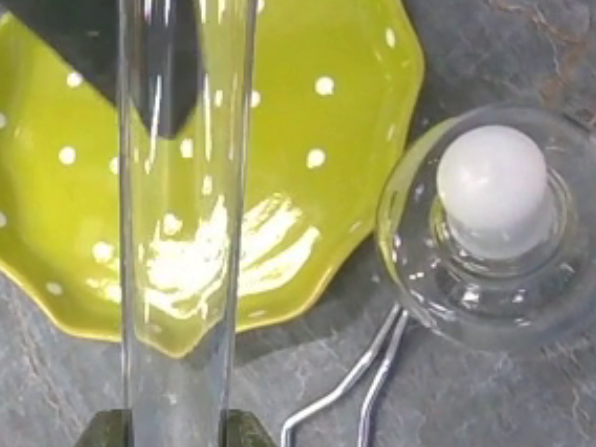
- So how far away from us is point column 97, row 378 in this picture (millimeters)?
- around 342 millimeters
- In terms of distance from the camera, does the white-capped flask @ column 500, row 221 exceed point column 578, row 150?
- no
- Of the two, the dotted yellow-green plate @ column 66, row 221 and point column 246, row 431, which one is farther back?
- the dotted yellow-green plate @ column 66, row 221
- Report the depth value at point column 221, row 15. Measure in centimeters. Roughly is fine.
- around 12 centimeters
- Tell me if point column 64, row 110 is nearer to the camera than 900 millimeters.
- yes
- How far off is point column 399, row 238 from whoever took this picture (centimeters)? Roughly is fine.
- around 27 centimeters
